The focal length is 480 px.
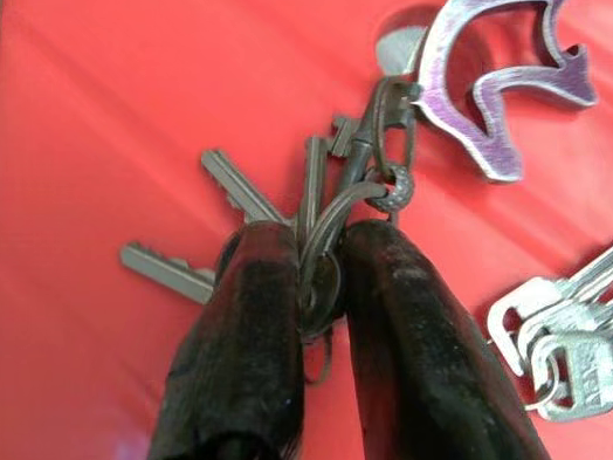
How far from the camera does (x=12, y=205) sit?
125 millimetres

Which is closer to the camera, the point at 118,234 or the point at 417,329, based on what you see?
the point at 417,329

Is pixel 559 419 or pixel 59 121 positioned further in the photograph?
pixel 59 121

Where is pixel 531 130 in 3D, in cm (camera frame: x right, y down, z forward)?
(5.6, -2.5, 11.7)

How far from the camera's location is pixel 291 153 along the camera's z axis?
0.119 m

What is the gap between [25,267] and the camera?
12.3cm

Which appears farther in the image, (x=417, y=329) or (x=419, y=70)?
(x=419, y=70)

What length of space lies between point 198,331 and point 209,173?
2.48 inches

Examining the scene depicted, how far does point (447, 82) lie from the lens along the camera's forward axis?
0.388ft

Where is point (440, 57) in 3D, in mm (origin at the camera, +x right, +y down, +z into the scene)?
(33, -42, 114)

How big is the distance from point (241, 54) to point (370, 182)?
0.054 metres

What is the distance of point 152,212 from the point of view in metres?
0.122

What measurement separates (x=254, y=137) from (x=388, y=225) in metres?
0.047

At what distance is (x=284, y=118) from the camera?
0.399 feet

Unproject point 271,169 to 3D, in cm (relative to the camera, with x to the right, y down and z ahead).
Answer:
(-0.9, -1.6, 11.9)

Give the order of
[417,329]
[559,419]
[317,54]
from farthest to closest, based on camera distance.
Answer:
[317,54], [559,419], [417,329]

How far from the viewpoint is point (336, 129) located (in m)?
0.118

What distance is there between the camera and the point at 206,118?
0.408 ft

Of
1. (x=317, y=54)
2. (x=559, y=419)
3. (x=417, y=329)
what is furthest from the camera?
(x=317, y=54)

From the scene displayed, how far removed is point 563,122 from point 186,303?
0.105 meters

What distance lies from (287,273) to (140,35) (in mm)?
97

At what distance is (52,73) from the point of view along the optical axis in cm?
13.1

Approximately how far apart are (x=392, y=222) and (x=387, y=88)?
0.032 meters
